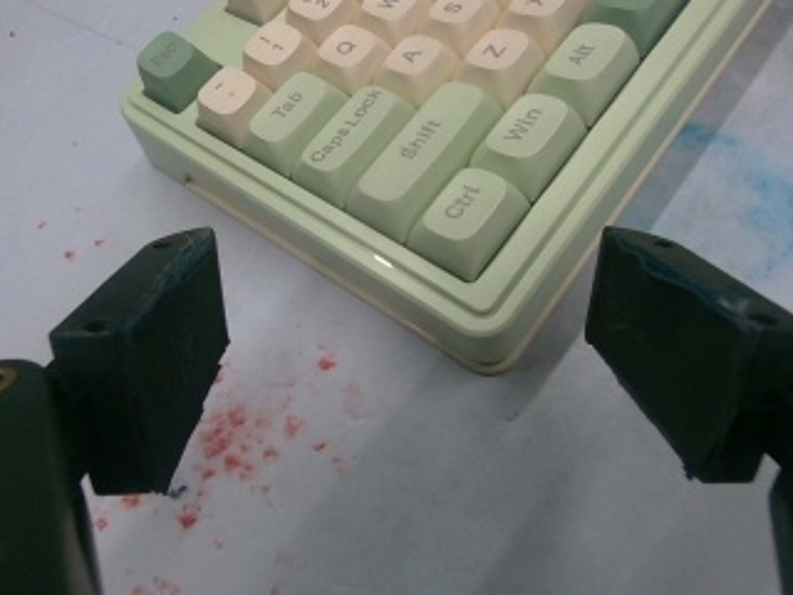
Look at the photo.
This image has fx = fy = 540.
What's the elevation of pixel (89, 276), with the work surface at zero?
0.0 centimetres
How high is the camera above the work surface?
12.2 centimetres
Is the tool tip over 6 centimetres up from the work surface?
no
